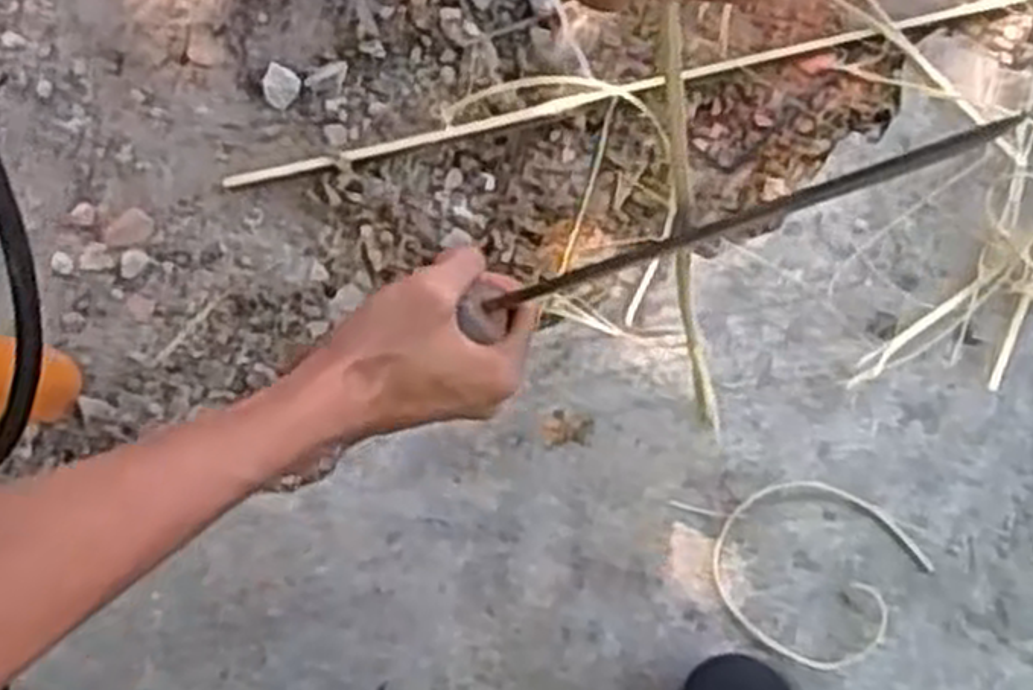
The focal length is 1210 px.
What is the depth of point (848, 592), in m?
0.765
